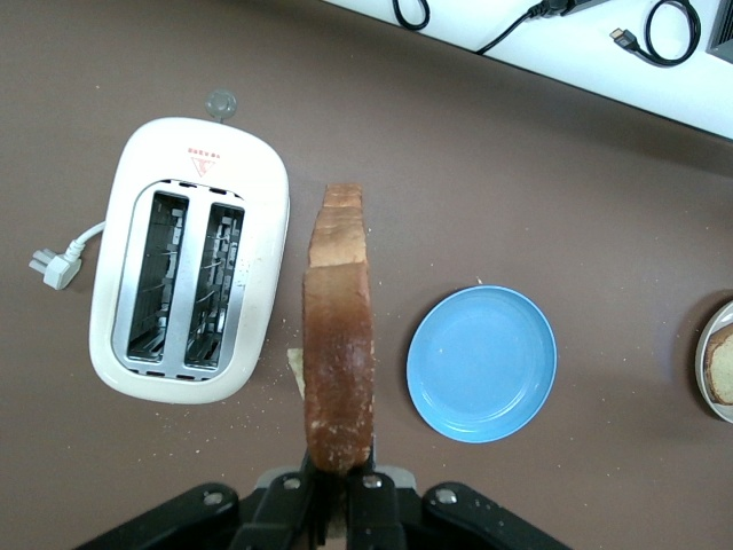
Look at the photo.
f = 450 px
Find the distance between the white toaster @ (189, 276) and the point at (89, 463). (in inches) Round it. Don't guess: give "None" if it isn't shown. ~12 inches
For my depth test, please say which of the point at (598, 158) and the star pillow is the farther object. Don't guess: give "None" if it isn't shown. None
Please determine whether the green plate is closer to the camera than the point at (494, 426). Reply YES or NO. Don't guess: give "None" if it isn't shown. None
